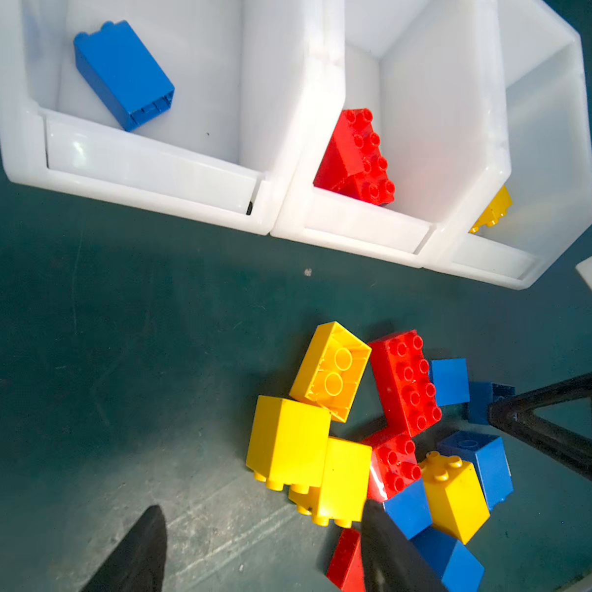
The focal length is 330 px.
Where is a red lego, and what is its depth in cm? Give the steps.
Location: (400, 366)
Edges: (379, 392), (429, 378)
Span in pixels = √((429 − 379)² + (392 − 378)²) = 52 px
True span ≈ 3.7 cm
Distance = focal length × true span / span in pixels = 330 × 3.7 / 52 = 23.5 cm
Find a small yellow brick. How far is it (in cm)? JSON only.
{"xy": [334, 502], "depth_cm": 17.7}
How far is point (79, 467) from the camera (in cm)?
15.6
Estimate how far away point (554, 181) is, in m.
0.26
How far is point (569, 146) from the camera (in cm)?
25.2
